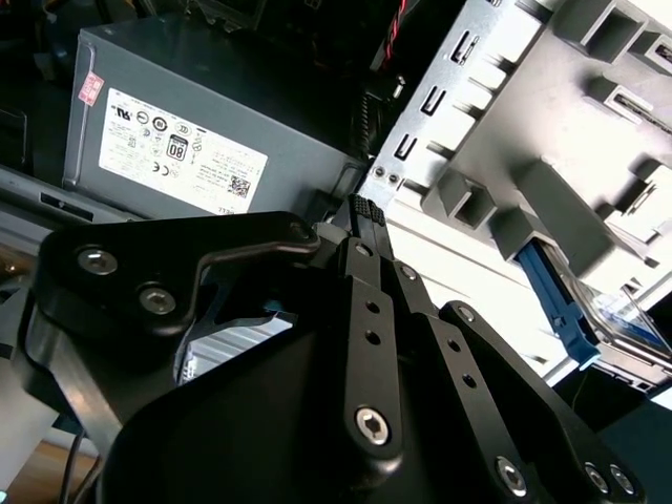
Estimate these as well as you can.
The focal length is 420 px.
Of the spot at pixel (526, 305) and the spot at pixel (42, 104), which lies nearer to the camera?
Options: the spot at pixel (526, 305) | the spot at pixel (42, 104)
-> the spot at pixel (42, 104)
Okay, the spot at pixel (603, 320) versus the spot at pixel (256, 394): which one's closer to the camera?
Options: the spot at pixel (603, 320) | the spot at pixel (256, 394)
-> the spot at pixel (256, 394)
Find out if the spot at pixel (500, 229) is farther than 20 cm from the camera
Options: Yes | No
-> Yes
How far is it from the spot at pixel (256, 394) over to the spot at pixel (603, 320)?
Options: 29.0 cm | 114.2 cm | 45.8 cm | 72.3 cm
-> 29.0 cm
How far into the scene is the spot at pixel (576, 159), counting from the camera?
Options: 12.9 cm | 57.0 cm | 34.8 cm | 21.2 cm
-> 34.8 cm
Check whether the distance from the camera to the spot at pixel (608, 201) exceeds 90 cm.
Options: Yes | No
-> No
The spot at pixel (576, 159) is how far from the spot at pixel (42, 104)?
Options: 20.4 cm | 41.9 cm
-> 41.9 cm
